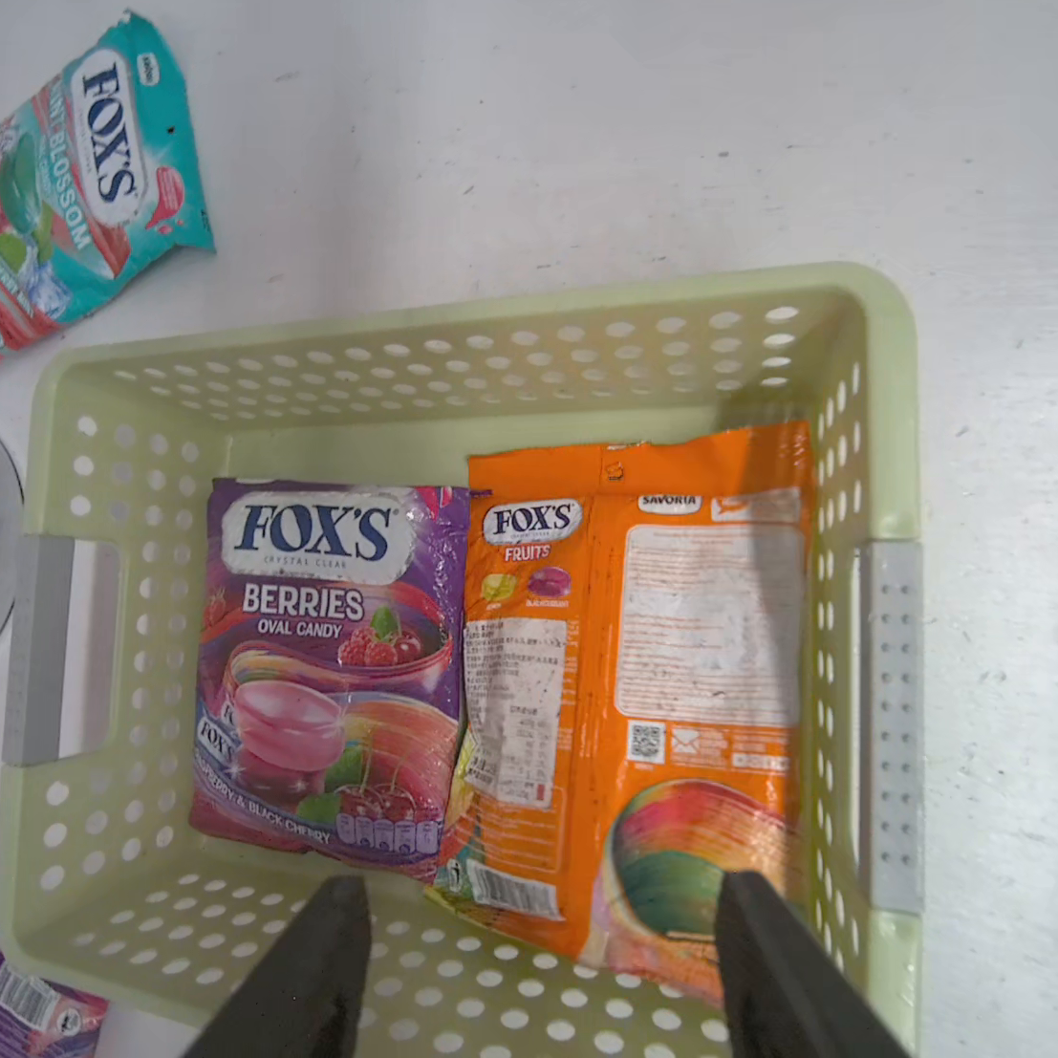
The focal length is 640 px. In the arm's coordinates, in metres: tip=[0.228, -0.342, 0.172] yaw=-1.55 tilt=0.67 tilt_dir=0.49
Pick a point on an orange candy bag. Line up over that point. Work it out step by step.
Orange candy bag: at (637, 550)
Where the gripper would land: (638, 726)
Gap right in the picture ~ 0.001 m
Gap up in the picture ~ 0.056 m
Picture right, in the arm's axes = (cos(yaw), sin(yaw)) = (cos(-1.55), sin(-1.55)) = (0.021, -1.000)
Picture up, in the arm's axes = (-sin(yaw), cos(yaw)) = (1.000, 0.021)
Move = gap right * picture right + gap up * picture up = 0.001 * (0.021, -1.000) + 0.056 * (1.000, 0.021) = (0.056, 0.000) m
Target = tip + move = (0.228, -0.342) + (0.056, 0.000) = (0.284, -0.342) m
Length of the move = sqrt(0.056**2 + 0.000**2) = 0.056 m
Lined up before the move (within 0.02 m)? 0.056 >= 0.02, so no
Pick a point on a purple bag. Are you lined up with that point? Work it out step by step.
Purple bag: at (332, 621)
Where the gripper would land: (638, 726)
Gap right in the picture ~ -0.118 m
Gap up in the picture ~ 0.031 m
Picture right, in the arm's axes = (cos(yaw), sin(yaw)) = (cos(-1.55), sin(-1.55)) = (0.021, -1.000)
Picture up, in the arm's axes = (-sin(yaw), cos(yaw)) = (1.000, 0.021)
Move = gap right * picture right + gap up * picture up = -0.118 * (0.021, -1.000) + 0.031 * (1.000, 0.021) = (0.029, 0.119) m
Target = tip + move = (0.228, -0.342) + (0.029, 0.119) = (0.257, -0.223) m
Length of the move = sqrt(0.029**2 + 0.119**2) = 0.122 m
Lined up (within 0.02 m)? 0.122 >= 0.02, so no
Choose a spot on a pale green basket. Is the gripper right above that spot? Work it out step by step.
Pale green basket: at (140, 912)
Where the gripper would land: (638, 726)
Gap right in the picture ~ -0.190 m
Gap up in the picture ~ -0.073 m
Picture right, in the arm's axes = (cos(yaw), sin(yaw)) = (cos(-1.55), sin(-1.55)) = (0.021, -1.000)
Picture up, in the arm's axes = (-sin(yaw), cos(yaw)) = (1.000, 0.021)
Move = gap right * picture right + gap up * picture up = -0.190 * (0.021, -1.000) + (-0.073) * (1.000, 0.021) = (-0.077, 0.188) m
Target = tip + move = (0.228, -0.342) + (-0.077, 0.188) = (0.151, -0.154) m
Length of the move = sqrt((-0.077)**2 + 0.188**2) = 0.203 m
Lined up (within 0.02 m)? 0.203 >= 0.02, so no
